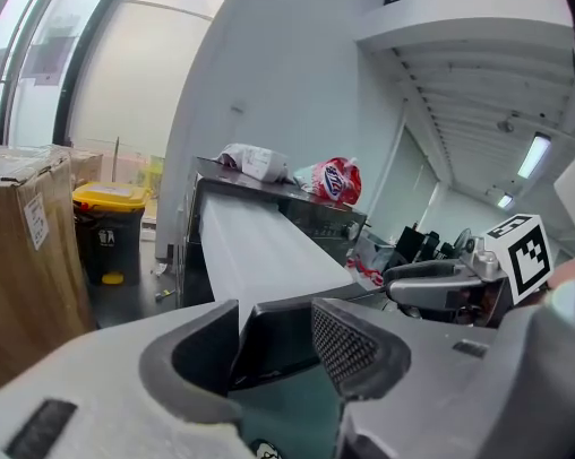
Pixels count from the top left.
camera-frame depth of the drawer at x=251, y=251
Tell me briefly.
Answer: Looks like 0.195 metres.
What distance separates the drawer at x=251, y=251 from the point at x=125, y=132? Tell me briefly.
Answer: approx 1.466 metres
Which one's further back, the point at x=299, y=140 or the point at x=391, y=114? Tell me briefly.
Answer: The point at x=391, y=114 is farther.
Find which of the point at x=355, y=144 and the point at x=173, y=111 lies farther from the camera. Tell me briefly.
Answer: The point at x=355, y=144, I'd say.
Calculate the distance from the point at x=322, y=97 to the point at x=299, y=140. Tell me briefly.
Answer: It comes to 0.440 metres.
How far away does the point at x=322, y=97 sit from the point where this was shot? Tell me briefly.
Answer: Roughly 1.189 metres from the viewpoint.
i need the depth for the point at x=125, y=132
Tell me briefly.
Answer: Somewhere near 0.803 metres.
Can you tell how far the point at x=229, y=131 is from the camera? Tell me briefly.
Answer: I'd say 0.983 metres.
